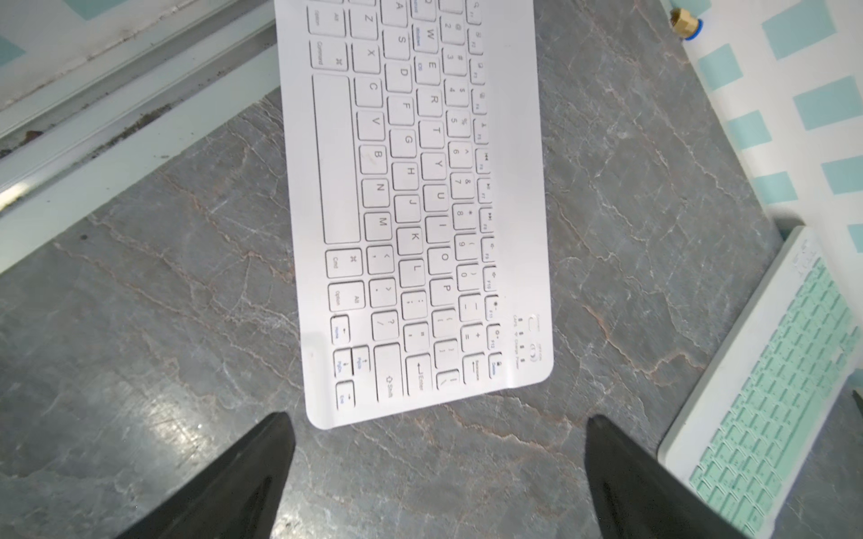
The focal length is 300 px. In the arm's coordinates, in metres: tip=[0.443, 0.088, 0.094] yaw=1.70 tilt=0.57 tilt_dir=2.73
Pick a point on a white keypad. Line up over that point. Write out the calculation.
White keypad: at (421, 209)
Going straight down, the gripper lands at: (392, 360)
Gap right in the picture ≈ 0.016 m
Gap up in the picture ≈ 0.080 m
Picture right, in the arm's axes = (cos(yaw), sin(yaw)) = (cos(1.70), sin(1.70)) = (-0.129, 0.992)
Picture up, in the arm's axes = (-sin(yaw), cos(yaw)) = (-0.992, -0.129)
Move = gap right · picture right + gap up · picture up = 0.016 · (-0.129, 0.992) + 0.080 · (-0.992, -0.129) = (-0.081, 0.006) m
Goal = tip + move = (0.443, 0.088) + (-0.081, 0.006) = (0.362, 0.094) m
Length of the move = √((-0.081)² + 0.006²) = 0.081 m
Lined up before moving (within 0.02 m)? 0.081 ≥ 0.02, so no
